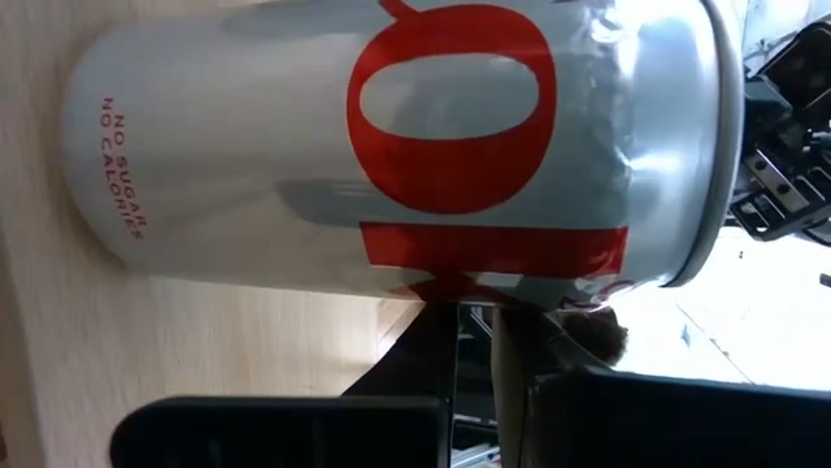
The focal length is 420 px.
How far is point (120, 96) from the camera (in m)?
0.080
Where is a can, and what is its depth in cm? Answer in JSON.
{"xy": [436, 150], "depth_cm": 7.0}
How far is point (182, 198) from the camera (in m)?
0.082
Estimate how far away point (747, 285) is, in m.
4.123
